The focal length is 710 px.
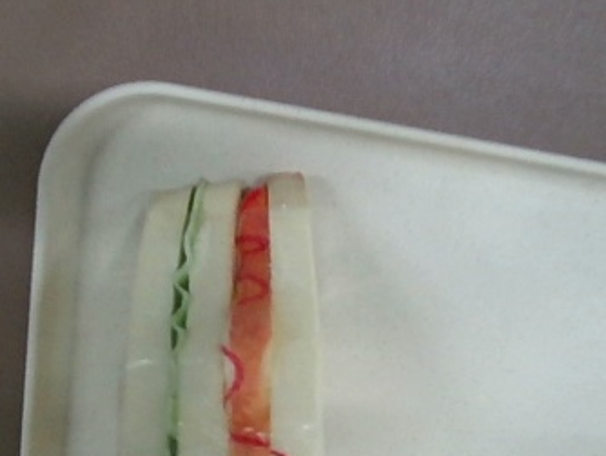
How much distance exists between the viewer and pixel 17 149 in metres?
0.219

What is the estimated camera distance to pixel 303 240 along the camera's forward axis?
192mm

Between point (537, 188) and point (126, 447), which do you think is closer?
point (126, 447)

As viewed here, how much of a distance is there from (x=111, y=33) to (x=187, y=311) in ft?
0.305

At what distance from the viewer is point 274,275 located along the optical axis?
0.180m

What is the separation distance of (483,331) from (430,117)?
71 mm

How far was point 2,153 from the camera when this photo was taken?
0.219 metres

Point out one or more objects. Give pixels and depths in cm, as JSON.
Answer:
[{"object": "sandwich", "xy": [220, 446], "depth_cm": 15.3}]

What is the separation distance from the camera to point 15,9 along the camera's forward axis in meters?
0.212

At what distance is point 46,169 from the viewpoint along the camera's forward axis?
217 millimetres

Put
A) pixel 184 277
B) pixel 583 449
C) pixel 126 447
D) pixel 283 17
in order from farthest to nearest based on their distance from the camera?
pixel 583 449 → pixel 283 17 → pixel 184 277 → pixel 126 447

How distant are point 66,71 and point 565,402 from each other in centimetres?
19.2

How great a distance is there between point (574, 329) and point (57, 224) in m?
0.170

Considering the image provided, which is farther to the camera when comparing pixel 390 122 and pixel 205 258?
pixel 390 122

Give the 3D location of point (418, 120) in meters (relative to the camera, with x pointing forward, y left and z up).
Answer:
(0.219, -0.035, 0.032)

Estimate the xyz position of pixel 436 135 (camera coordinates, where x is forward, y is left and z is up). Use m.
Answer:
(0.219, -0.041, 0.028)

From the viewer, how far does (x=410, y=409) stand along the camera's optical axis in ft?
0.763

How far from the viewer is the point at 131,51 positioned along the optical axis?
0.214m
